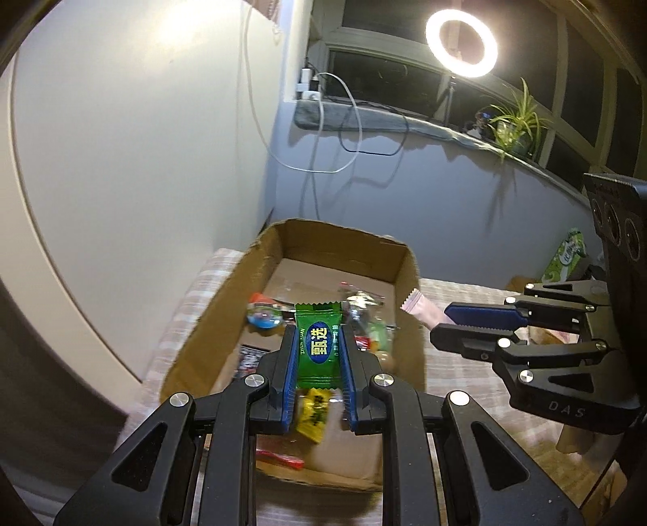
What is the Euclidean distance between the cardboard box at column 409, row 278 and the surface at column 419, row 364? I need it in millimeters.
approx. 113 millimeters
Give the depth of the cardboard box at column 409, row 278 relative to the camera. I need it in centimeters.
approx. 26.4 centimeters
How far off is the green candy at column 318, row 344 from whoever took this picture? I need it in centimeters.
approx. 11.8 centimeters
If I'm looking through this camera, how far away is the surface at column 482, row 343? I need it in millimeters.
approx. 112 millimeters
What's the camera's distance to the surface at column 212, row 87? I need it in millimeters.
approx. 235 millimeters
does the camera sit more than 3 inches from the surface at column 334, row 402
yes
